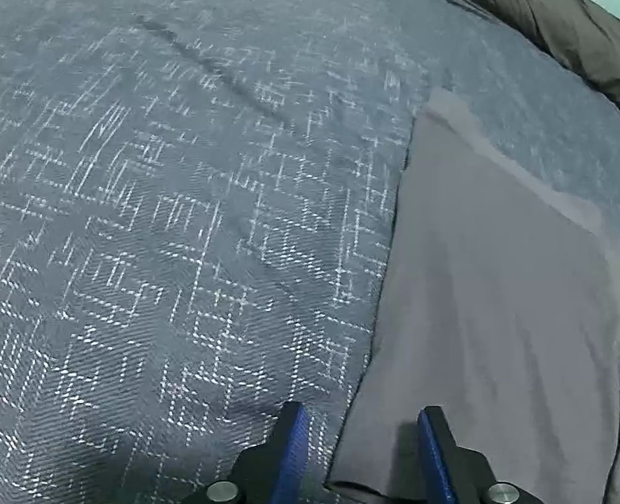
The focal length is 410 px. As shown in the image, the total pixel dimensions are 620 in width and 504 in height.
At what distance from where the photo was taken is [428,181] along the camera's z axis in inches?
7.86

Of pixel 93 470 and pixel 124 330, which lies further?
pixel 124 330

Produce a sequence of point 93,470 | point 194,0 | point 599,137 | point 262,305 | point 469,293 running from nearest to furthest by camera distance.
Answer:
point 93,470
point 262,305
point 469,293
point 194,0
point 599,137

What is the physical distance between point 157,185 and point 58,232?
4.1cm

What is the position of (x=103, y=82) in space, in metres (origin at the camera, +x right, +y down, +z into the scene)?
(-0.099, -0.082, 0.163)

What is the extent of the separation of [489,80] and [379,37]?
0.14m

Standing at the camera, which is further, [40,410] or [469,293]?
[469,293]

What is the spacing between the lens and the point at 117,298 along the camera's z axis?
112mm

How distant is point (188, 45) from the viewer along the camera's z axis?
8.04 inches

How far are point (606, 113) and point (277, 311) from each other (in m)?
0.83

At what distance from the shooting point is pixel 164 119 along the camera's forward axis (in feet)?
0.53

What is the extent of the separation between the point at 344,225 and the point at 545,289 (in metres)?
0.12

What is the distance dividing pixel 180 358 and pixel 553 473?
5.96 inches

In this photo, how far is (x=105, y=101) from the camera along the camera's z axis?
155mm

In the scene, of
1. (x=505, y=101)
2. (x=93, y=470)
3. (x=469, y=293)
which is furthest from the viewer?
(x=505, y=101)

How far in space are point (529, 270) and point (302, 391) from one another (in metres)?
0.14

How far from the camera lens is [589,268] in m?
0.22

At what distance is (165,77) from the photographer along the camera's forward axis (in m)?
0.18

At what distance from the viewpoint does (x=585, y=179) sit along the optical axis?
1.049 feet

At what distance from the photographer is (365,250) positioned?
15.7cm

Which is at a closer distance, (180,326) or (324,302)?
(180,326)

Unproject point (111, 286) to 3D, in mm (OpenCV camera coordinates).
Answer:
(-61, 9, 113)

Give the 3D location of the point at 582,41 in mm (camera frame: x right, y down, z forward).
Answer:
(554, -479, 635)
